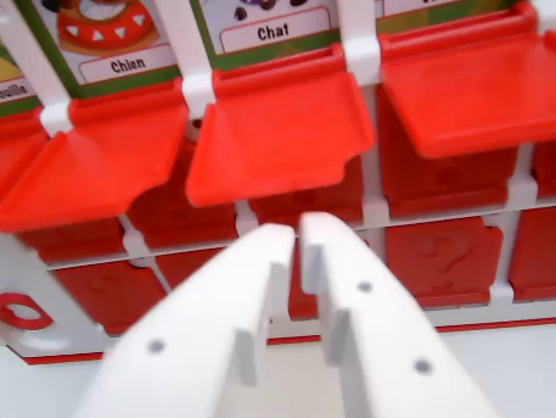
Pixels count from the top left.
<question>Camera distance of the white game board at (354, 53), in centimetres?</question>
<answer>7.6</answer>
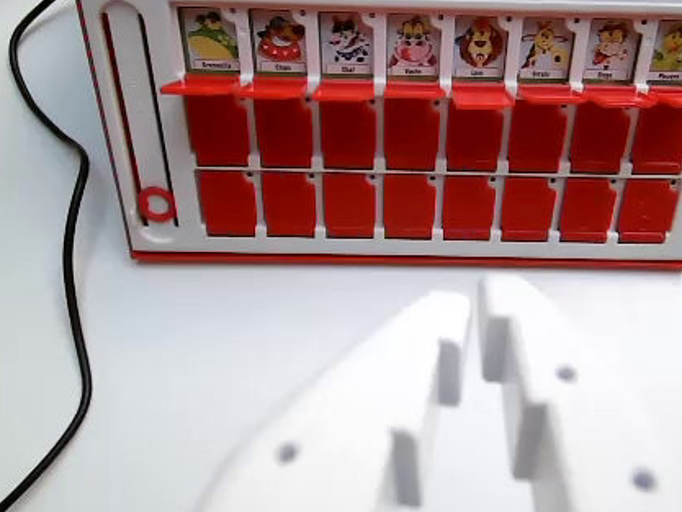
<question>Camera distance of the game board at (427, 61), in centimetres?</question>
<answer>26.8</answer>
